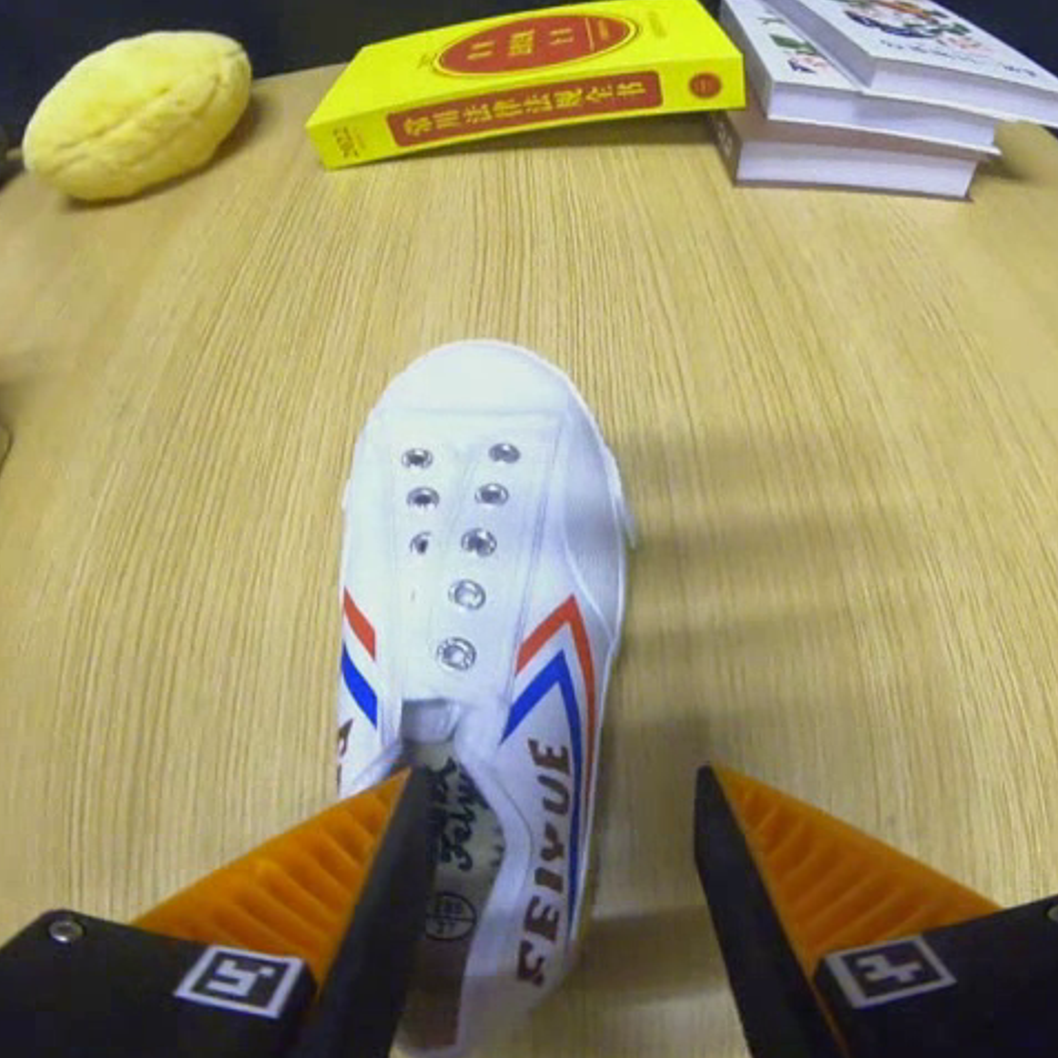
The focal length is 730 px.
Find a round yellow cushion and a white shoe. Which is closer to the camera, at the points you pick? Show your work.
Round yellow cushion: pixel (134, 120), depth ≈ 33.9 cm
White shoe: pixel (489, 520), depth ≈ 18.8 cm
Comparison: 18.8 < 33.9
Closer to the camera: white shoe
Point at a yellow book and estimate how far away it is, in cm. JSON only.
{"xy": [595, 58], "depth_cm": 34.1}
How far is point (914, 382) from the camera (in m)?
0.272
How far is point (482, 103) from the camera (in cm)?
35.0
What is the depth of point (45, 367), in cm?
31.1
